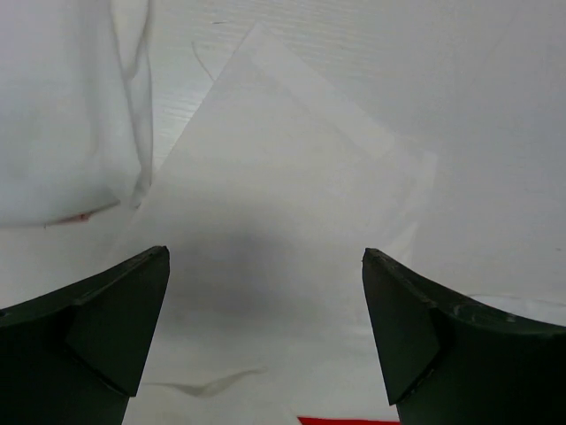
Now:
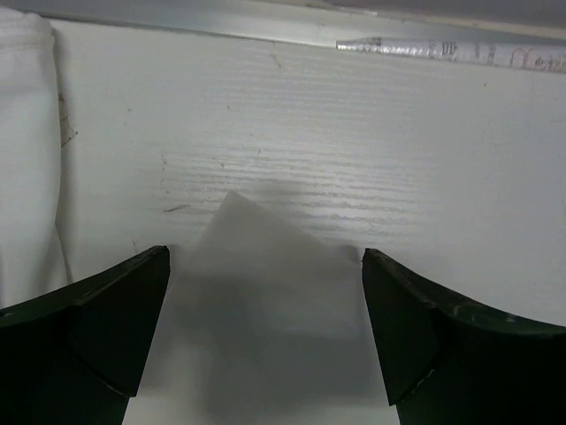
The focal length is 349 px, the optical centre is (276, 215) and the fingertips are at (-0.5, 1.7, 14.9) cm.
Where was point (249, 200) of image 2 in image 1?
[272, 32]
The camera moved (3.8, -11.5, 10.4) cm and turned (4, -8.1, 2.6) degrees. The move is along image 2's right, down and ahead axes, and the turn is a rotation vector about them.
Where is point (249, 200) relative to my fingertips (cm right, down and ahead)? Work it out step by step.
Same point in image 1: (272, 32)
Lens distortion: small
With the camera's turn undone = (272, 32) rotated by (-4, 8.1, -2.6) degrees = (313, 60)
Shift in y = 60 - 200 = -140 px
Pixels from centre = 60 - 215 = -155 px
Depth = (focal length * move down - pixels from centre * move ahead) / shift = (349 * (-11.5) - (-155) * 10.4) / (-140) = (-4013.5 - (-1612)) / (-140) = -2401.5 / (-140) = 17.2 cm
Right of the camera = (x - centre x) * depth / focal length = (249 - 276) * 17.2 / 349 = -1.3 cm
Down from the camera = (y - centre y) * depth / focal length = (200 - 215) * 17.2 / 349 = -0.7 cm
Offset = (right, down, depth) - fingertips = (-1.3, -0.7, 17.2) - (-0.5, 1.7, 14.9) = (-0.8, -2.4, 2.3) cm
Between the fingers? no
